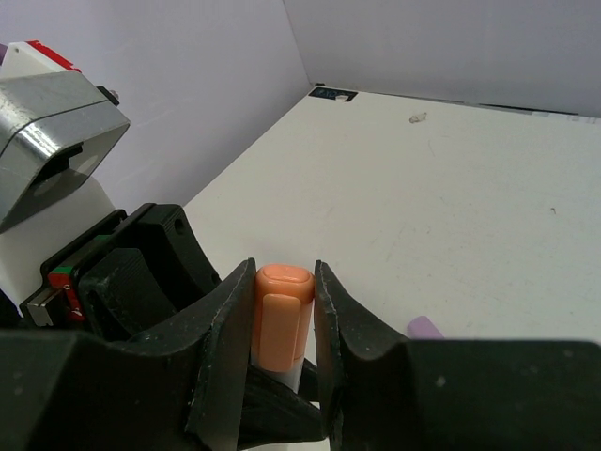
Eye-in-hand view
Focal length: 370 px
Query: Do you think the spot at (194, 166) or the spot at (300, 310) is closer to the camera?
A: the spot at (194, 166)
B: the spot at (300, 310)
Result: B: the spot at (300, 310)
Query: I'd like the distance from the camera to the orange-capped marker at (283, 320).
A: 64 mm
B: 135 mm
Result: B: 135 mm
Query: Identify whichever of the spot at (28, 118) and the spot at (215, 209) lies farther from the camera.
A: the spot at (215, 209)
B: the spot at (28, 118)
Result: A: the spot at (215, 209)
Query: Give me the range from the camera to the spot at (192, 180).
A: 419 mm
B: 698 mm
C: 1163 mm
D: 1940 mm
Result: B: 698 mm
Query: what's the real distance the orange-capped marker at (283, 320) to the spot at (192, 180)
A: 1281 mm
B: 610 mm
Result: B: 610 mm
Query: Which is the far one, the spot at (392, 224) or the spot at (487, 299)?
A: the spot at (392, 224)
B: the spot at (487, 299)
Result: A: the spot at (392, 224)
